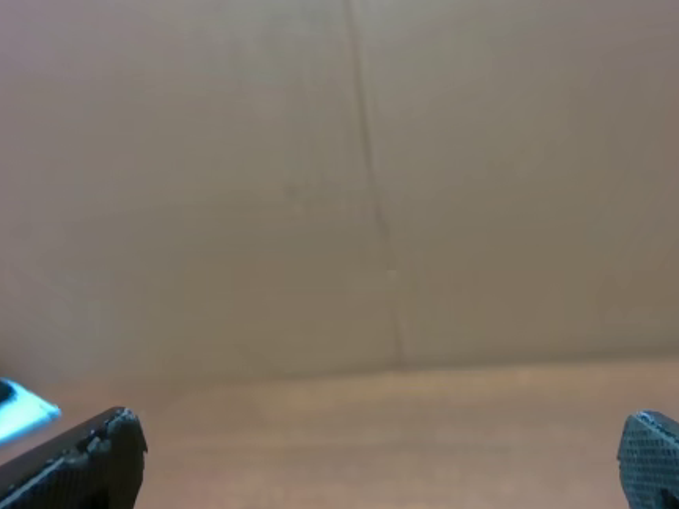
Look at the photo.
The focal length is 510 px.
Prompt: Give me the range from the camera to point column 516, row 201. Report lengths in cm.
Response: approximately 57.5 cm

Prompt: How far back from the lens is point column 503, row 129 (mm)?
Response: approximately 553 mm

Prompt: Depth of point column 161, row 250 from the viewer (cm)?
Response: approximately 68.8 cm

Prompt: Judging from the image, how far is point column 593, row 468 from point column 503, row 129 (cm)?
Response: approximately 35.1 cm

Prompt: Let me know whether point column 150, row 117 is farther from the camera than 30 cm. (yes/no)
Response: yes

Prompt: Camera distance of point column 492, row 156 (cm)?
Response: approximately 56.5 cm

